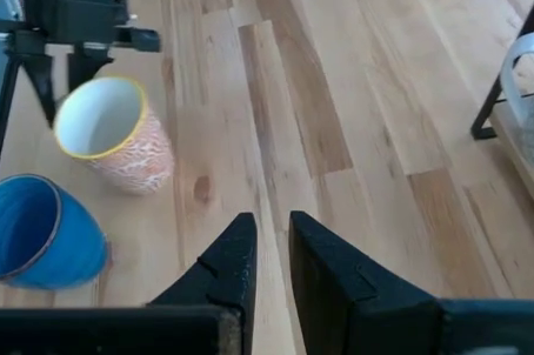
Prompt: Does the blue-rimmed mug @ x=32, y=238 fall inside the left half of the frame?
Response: yes

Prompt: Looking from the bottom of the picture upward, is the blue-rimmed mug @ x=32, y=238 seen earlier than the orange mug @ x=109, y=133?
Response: yes

